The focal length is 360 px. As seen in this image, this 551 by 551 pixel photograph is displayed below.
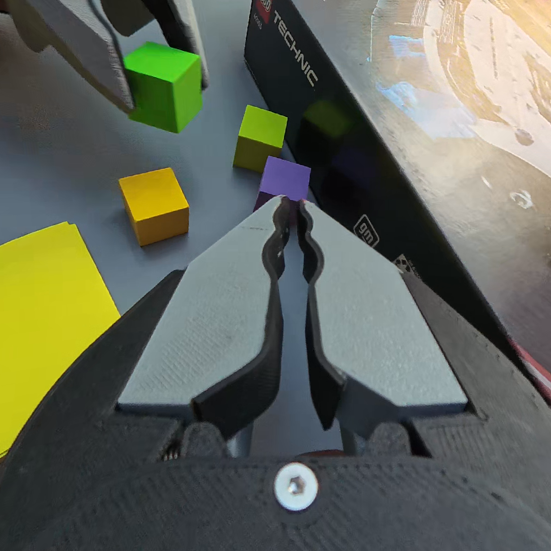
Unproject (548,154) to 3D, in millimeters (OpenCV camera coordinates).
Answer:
(144, -65, 177)

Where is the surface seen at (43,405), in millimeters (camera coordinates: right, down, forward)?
(-41, 22, 69)

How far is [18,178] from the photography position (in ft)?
0.602

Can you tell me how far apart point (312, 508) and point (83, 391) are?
45 mm

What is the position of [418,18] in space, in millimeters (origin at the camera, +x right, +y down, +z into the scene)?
(87, -159, 199)

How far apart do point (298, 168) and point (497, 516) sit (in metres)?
0.172

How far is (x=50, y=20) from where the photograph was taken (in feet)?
0.400

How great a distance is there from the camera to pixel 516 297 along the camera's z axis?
134 millimetres

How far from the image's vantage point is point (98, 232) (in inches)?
7.18

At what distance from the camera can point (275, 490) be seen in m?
0.053

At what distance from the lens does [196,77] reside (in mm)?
153

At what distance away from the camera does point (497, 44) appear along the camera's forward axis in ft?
0.687

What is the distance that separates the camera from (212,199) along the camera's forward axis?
0.204m

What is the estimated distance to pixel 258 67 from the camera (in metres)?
0.234
